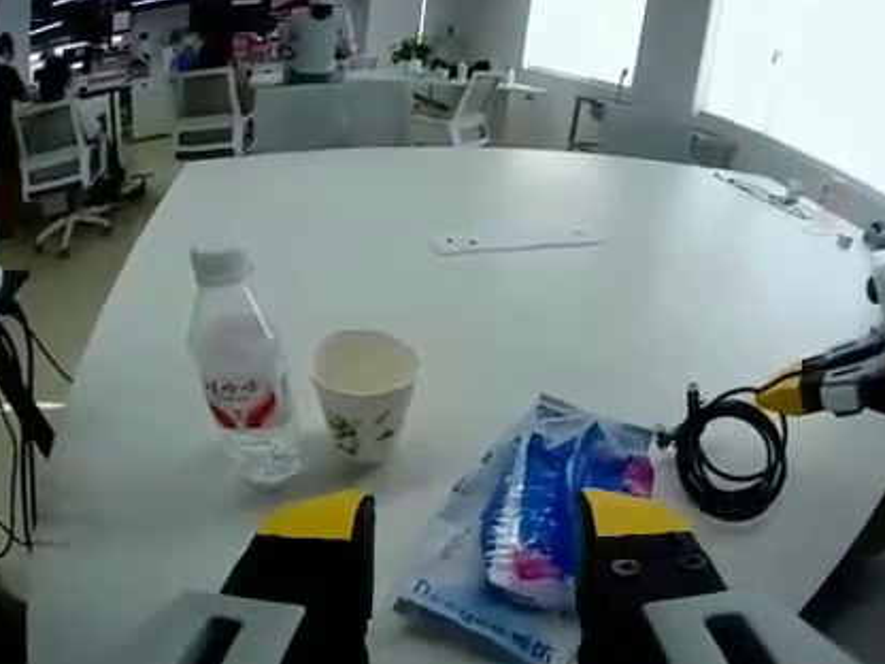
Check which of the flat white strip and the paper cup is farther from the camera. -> the flat white strip
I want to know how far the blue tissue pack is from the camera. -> roughly 10 inches
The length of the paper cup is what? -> roughly 4 inches
